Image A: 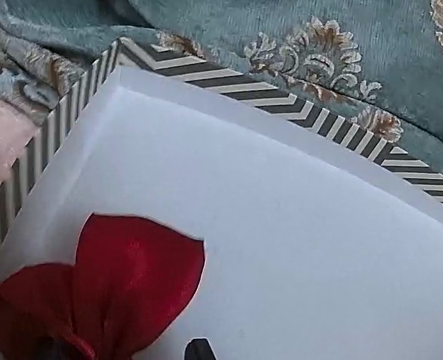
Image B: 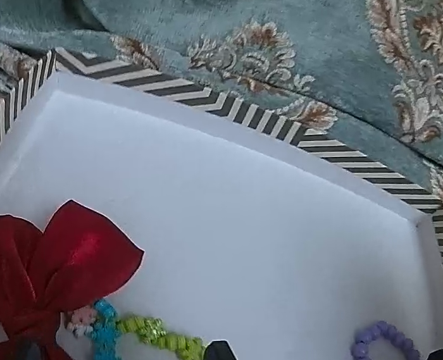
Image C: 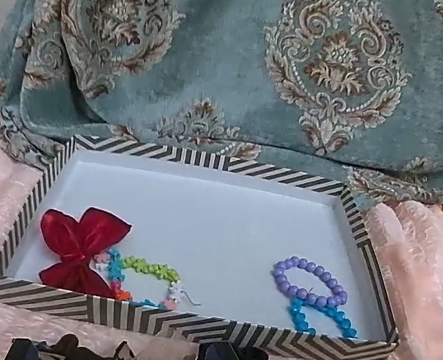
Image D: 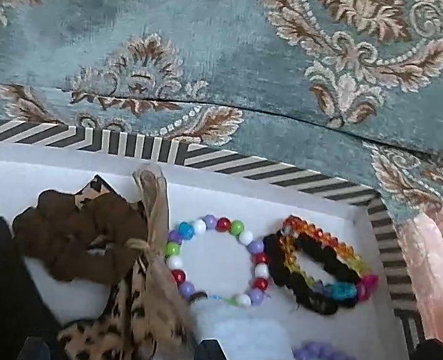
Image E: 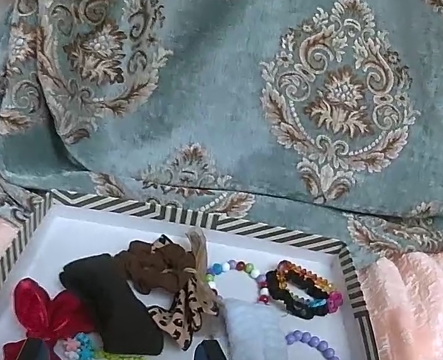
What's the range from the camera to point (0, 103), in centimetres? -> 40.6
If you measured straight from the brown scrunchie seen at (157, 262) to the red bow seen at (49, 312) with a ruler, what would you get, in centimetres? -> 11.0
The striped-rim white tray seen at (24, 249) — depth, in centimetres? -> 32.5
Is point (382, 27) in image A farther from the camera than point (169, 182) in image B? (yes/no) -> Yes
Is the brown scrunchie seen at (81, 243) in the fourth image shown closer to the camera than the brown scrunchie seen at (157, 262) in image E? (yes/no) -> Yes
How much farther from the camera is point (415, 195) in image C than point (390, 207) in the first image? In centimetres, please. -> 25.2
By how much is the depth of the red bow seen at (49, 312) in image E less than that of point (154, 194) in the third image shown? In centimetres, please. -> 15.0
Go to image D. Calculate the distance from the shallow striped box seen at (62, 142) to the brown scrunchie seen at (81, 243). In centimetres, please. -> 8.3
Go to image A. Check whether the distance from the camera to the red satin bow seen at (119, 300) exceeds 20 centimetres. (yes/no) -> No
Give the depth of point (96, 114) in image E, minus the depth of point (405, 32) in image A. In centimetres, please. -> 18.9
